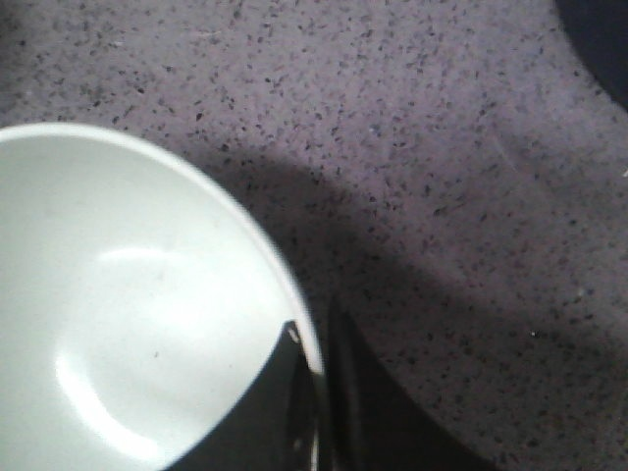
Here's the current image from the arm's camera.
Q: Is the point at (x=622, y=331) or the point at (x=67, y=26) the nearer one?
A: Pretty sure it's the point at (x=622, y=331).
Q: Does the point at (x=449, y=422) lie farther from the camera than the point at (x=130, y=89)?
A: No.
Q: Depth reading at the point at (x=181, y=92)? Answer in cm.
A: Looks like 18.6 centimeters.
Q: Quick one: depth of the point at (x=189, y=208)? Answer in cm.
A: It's about 13.7 centimeters away.
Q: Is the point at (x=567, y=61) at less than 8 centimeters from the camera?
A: No.
